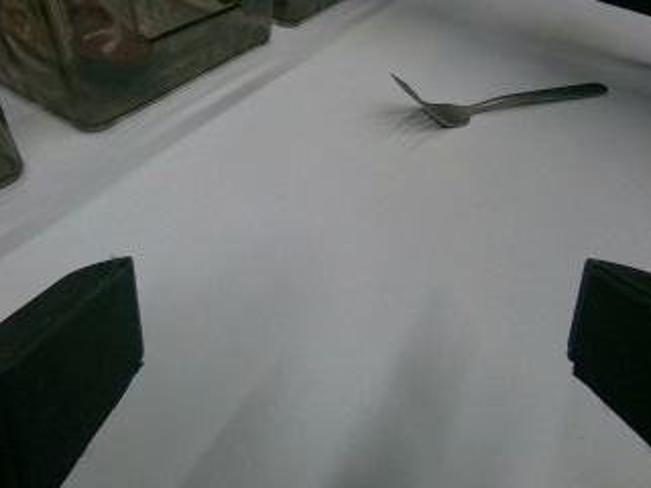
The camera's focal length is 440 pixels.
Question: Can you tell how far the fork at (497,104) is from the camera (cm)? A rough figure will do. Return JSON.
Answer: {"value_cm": 28}

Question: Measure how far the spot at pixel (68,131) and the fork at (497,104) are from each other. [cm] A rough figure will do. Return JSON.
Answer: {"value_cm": 24}

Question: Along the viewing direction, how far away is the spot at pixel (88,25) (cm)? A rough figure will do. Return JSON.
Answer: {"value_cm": 17}

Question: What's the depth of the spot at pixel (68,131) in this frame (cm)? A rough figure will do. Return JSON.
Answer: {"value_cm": 20}

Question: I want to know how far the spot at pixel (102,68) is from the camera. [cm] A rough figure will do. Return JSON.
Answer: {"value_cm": 19}

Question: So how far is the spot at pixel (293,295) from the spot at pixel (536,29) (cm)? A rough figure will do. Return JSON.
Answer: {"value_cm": 36}

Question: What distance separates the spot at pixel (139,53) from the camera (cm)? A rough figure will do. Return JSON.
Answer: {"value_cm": 20}

